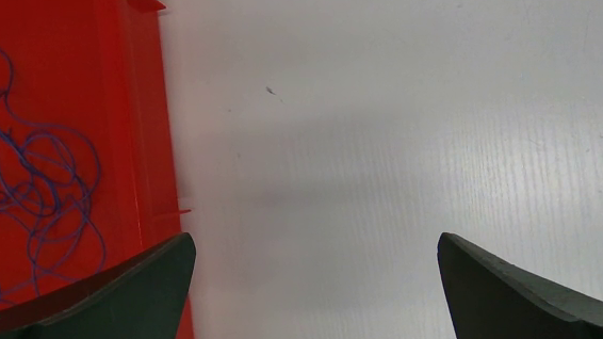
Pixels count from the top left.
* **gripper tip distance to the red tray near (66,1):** 303 mm.
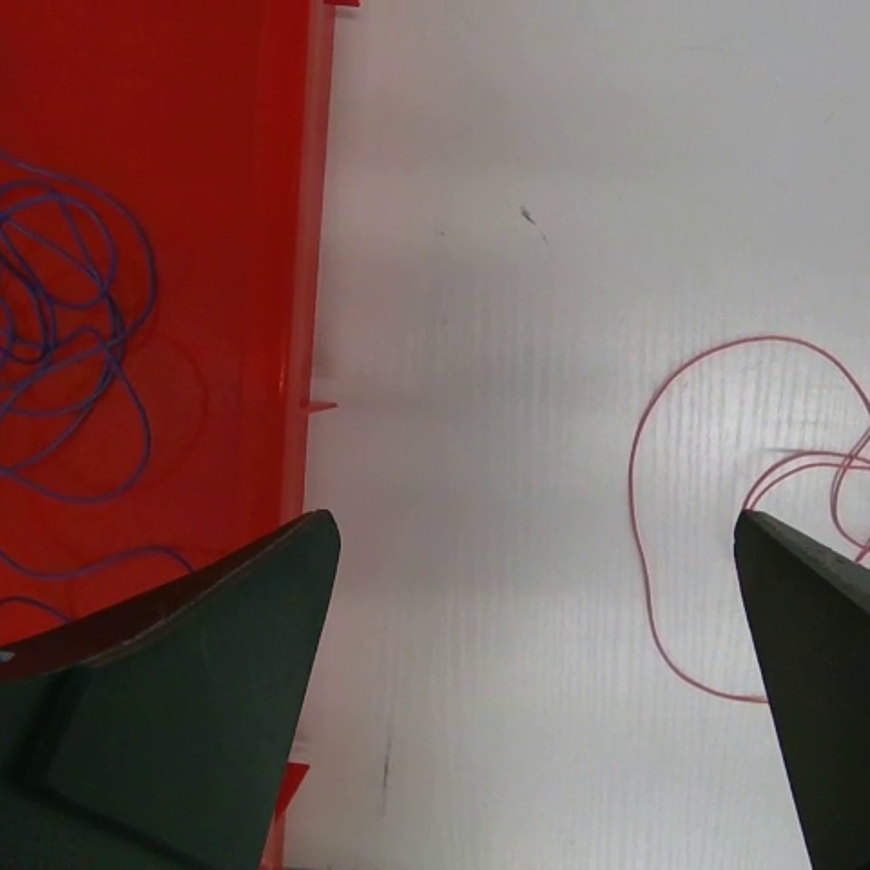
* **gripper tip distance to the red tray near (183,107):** 228 mm.
